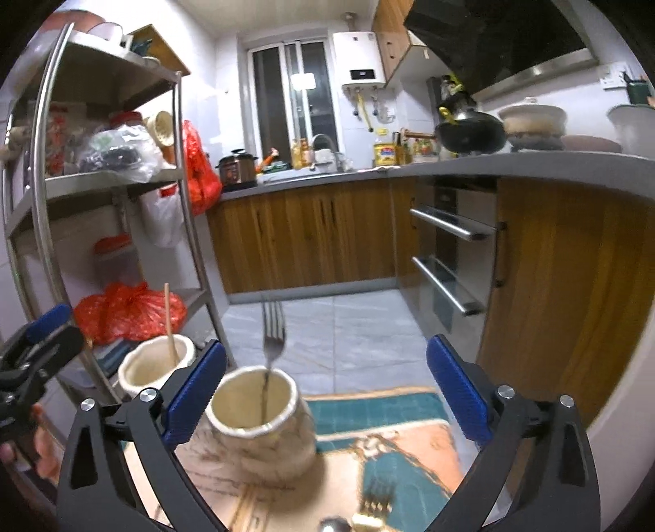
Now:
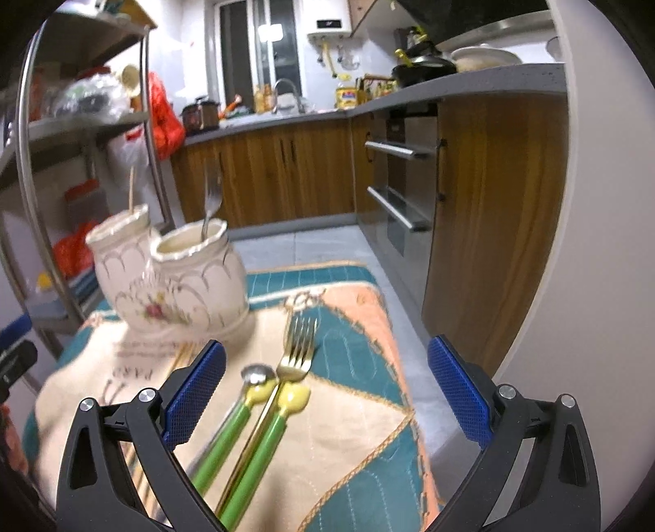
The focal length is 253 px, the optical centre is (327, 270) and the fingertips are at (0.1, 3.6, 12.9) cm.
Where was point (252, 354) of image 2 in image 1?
[325, 504]
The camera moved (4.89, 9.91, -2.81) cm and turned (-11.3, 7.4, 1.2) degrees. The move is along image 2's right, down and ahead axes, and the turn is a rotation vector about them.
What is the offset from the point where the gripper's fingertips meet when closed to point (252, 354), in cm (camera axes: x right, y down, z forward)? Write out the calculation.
Match in image 1: (325, 504)
Lens distortion: too large to triangulate
Depth by eye ≈ 21.5 cm
Right of the camera ≈ -6.9 cm
Down from the camera ≈ 7.7 cm
From the fingertips = (right, down, depth) - fingertips = (-6.9, 7.7, 21.5) - (0.1, 3.6, 12.9) = (-7.0, 4.1, 8.6) cm
Is that point where the fingertips would close? no
